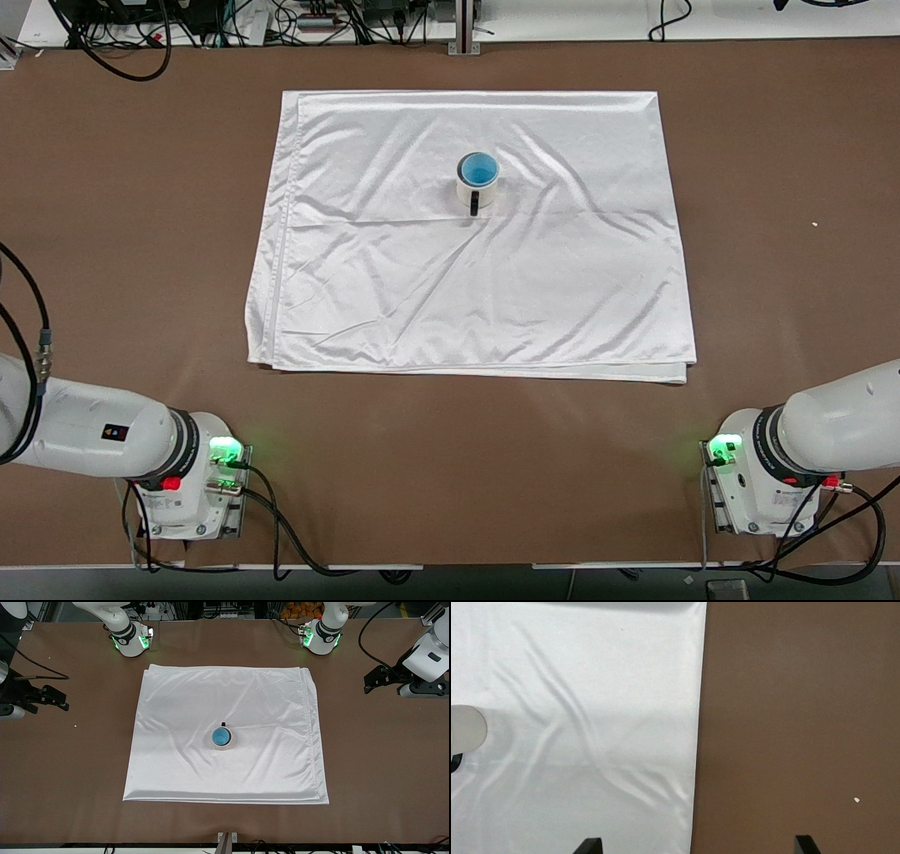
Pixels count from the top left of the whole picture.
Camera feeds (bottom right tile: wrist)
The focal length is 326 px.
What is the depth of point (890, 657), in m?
0.566
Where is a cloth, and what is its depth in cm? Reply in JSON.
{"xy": [577, 688], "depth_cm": 59.2}
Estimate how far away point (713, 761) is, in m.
0.598
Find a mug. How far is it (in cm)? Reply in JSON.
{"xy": [466, 728], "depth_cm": 55.4}
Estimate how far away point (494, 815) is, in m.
0.623
